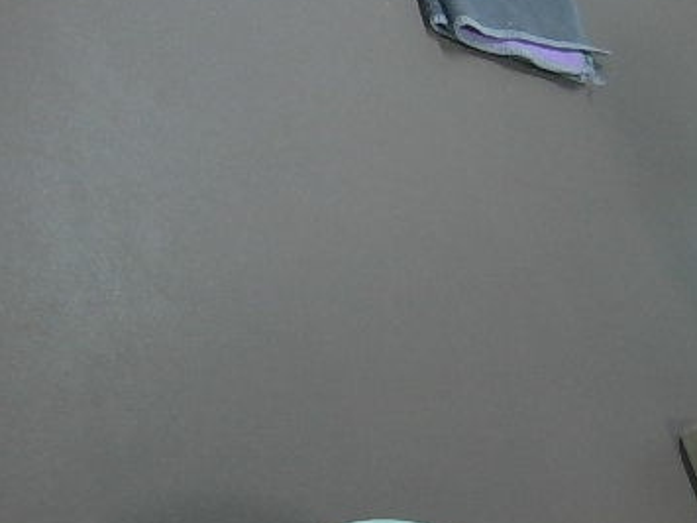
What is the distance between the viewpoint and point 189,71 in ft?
1.323

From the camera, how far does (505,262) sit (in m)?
0.443

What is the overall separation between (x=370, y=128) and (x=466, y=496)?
0.597 feet

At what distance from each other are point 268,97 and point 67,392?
0.594ft

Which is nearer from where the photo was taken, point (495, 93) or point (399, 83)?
point (399, 83)

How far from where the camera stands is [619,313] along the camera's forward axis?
0.466m

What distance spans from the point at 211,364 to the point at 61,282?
2.39 inches

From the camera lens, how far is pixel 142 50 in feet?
1.298

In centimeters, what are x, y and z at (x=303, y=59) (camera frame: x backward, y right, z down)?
(-44.8, -2.2, -9.9)

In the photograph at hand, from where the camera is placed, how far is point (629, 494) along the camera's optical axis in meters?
0.402

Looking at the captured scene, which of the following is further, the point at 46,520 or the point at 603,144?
the point at 603,144

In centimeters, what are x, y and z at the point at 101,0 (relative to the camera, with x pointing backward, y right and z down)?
(-39.8, -11.0, -11.6)

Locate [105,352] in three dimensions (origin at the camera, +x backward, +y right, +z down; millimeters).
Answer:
(-310, -84, 31)

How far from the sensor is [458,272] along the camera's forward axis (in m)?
0.423

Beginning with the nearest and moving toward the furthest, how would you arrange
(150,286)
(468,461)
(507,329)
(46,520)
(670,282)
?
(46,520), (150,286), (468,461), (507,329), (670,282)

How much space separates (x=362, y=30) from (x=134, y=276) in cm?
21.8

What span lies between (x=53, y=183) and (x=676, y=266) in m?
0.341

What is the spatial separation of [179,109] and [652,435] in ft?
0.850

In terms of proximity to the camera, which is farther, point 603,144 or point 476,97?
point 603,144

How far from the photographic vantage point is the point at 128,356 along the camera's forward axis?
1.028ft

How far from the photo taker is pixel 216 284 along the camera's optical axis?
0.349 meters

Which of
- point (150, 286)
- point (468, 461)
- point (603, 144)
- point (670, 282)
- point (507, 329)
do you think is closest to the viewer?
point (150, 286)

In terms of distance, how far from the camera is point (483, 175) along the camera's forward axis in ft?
1.543
